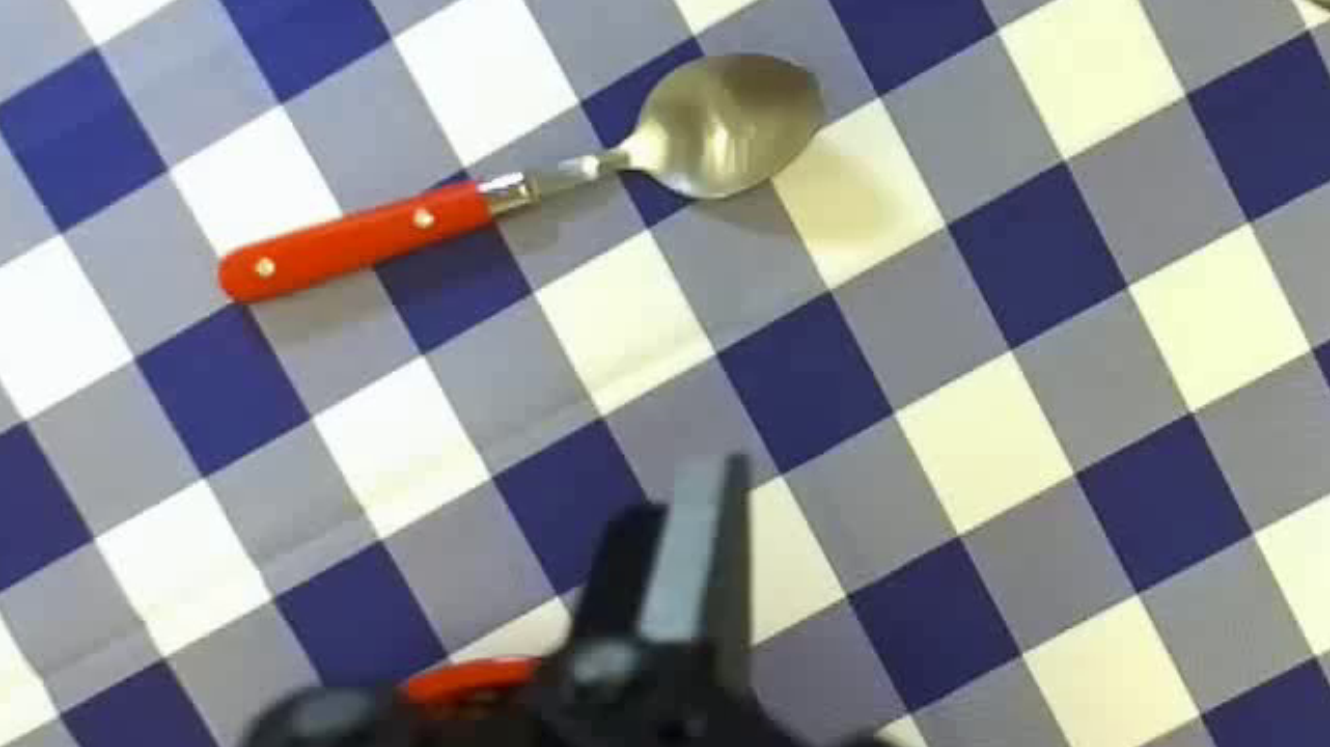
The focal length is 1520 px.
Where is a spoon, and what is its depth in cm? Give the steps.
Location: (731, 113)
Edges: (218, 269), (818, 97)
Size in pixels = sqrt((818 - 218)^2 + (269 - 97)^2) = 624 px
Actual size: about 18.8 cm
Depth = focal length * actual size / size in pixels = 1520 * 18.8 / 624 = 45.8 cm
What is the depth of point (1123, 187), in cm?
46.0
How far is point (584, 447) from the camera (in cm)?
47.4
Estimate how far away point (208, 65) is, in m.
0.460
